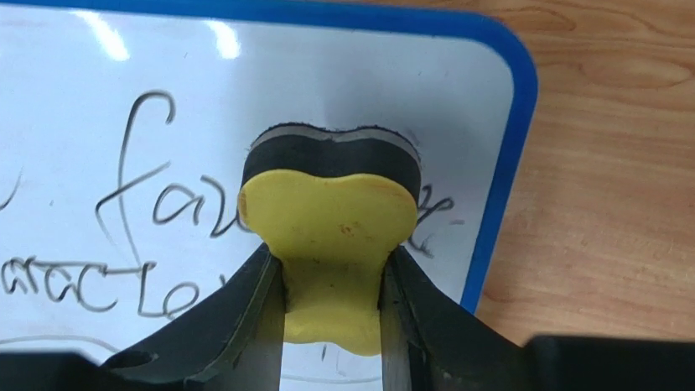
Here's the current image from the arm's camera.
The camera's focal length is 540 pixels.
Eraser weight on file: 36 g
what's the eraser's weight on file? 36 g
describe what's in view A gripper holds a yellow and black eraser over a blue-framed whiteboard with dark handwriting, lying on a wood-grain surface.
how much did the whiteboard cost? can't tell from the photo
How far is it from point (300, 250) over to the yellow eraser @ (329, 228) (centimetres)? Approx. 1.0 centimeters
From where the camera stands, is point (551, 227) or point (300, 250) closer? Point (300, 250)
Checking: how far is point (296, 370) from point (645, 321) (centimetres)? Approx. 15.8 centimeters
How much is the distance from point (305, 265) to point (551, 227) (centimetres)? Approx. 16.2 centimeters
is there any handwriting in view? yes, there is
